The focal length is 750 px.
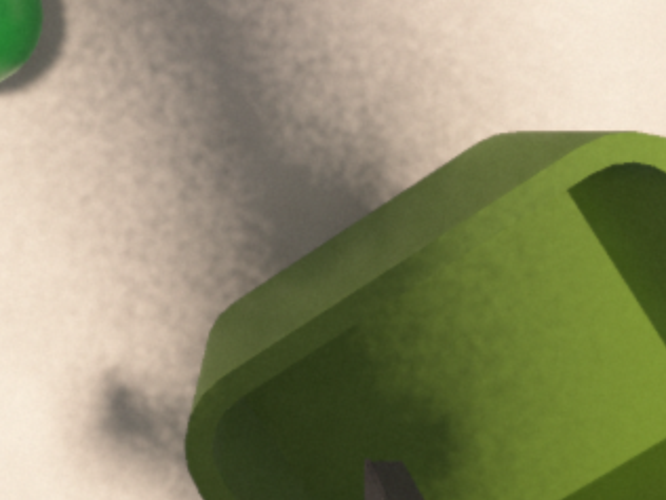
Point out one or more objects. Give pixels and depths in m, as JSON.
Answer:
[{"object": "bin", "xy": [542, 422], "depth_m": 0.231}]

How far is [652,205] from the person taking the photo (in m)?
0.175

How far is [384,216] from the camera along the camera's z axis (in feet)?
0.664

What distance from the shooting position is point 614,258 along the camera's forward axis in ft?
0.726

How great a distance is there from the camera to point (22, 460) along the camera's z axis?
220 mm

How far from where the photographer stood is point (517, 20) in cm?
21.4

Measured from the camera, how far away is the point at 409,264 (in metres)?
0.153

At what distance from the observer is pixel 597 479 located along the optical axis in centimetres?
23.4

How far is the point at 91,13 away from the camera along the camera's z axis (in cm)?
20.2
